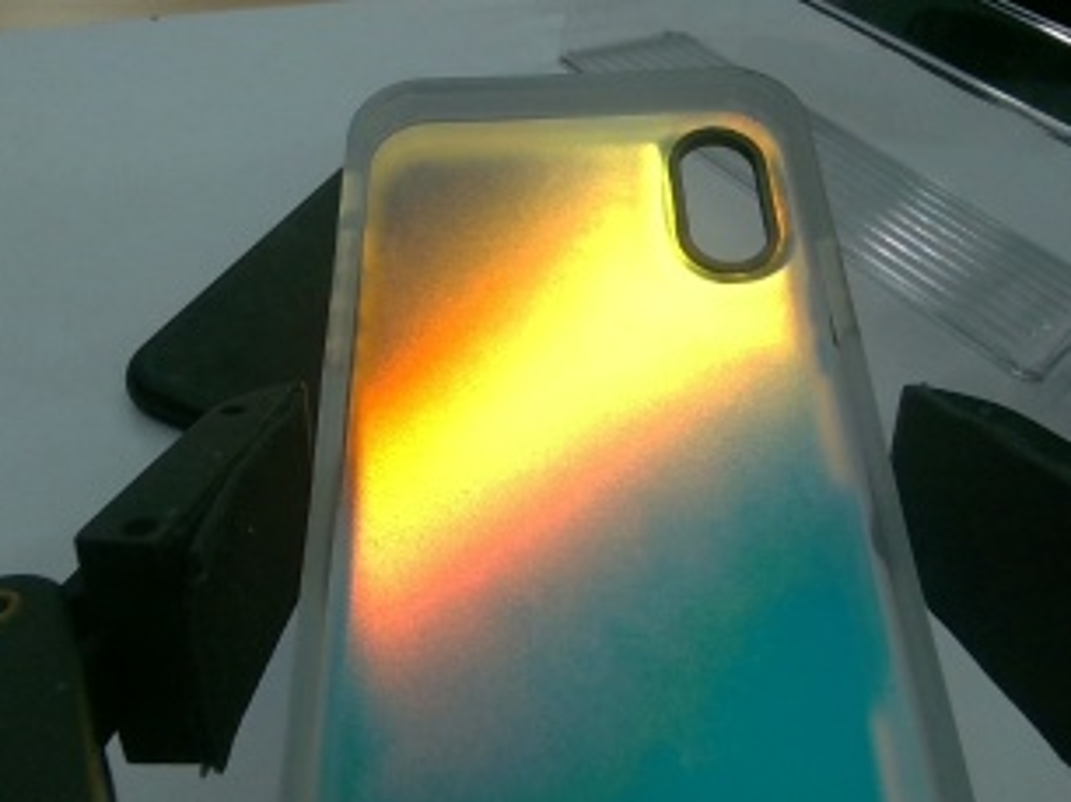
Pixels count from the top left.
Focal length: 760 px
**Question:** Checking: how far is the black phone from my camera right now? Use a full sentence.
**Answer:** Measured from the camera, the black phone is 19.9 cm away.

